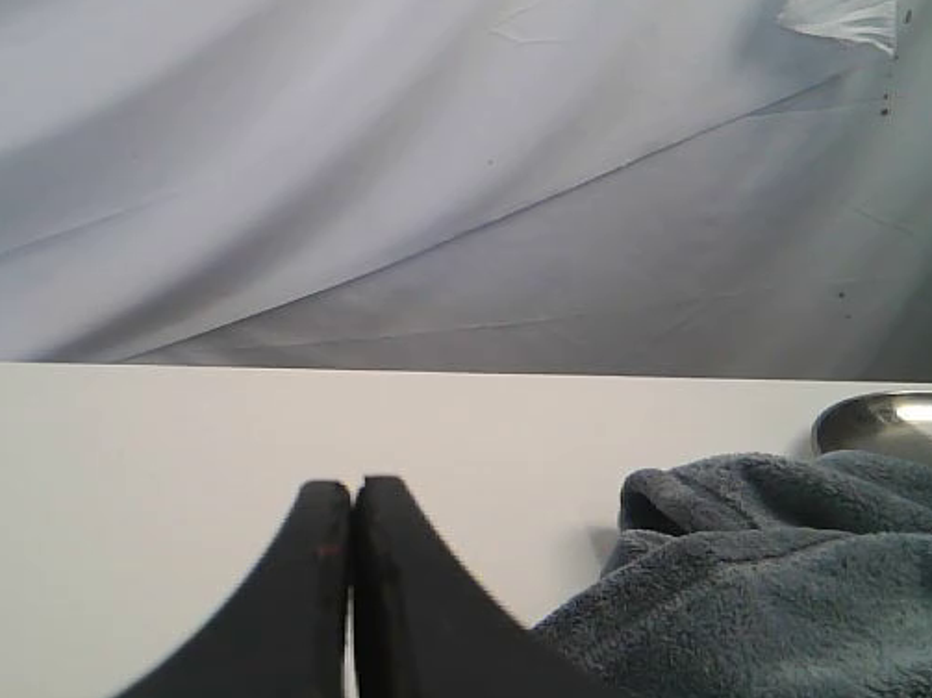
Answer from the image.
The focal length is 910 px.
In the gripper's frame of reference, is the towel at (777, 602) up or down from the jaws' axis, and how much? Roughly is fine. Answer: You'd move 3 inches down.
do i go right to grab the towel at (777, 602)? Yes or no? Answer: Yes.
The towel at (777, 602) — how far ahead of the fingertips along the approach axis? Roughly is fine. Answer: Roughly 3 inches ahead of the tips.
